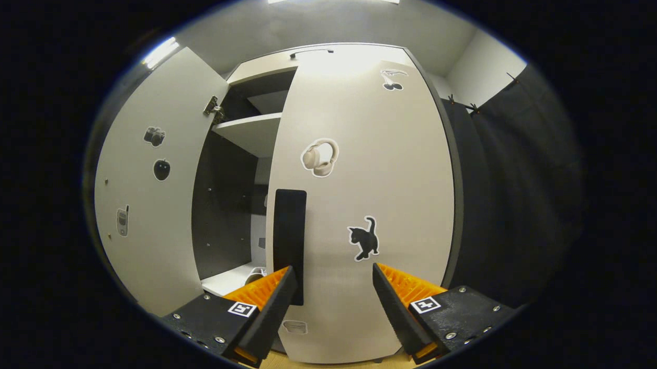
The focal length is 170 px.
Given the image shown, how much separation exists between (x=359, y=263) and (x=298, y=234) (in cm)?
8.7

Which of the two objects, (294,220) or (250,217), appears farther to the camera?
(250,217)

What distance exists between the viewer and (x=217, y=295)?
0.237 metres

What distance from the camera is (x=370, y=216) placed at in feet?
0.635

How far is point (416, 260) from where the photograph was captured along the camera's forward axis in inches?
6.85

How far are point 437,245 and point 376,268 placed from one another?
0.110 m

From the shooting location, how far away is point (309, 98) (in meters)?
0.244

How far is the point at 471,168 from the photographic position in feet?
1.969

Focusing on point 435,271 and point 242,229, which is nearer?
point 435,271

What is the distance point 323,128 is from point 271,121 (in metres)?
0.159

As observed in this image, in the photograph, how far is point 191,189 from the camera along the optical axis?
27.8cm

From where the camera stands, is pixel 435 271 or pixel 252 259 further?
pixel 252 259

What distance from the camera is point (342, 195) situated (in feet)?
0.668

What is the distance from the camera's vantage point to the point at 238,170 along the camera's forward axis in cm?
47.1

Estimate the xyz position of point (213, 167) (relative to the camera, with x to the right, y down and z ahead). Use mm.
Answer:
(-298, -51, 356)

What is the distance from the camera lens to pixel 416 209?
189 millimetres

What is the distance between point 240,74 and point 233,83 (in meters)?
0.041

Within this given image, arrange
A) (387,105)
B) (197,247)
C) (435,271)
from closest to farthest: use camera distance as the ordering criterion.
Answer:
1. (435,271)
2. (387,105)
3. (197,247)

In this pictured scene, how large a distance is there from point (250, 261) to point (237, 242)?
0.126 m

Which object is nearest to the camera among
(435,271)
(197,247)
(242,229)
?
(435,271)

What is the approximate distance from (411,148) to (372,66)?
0.752ft

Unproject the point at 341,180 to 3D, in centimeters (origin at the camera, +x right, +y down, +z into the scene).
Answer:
(1.7, -0.6, 20.8)

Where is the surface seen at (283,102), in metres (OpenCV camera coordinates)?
(-0.145, -0.302, 0.468)
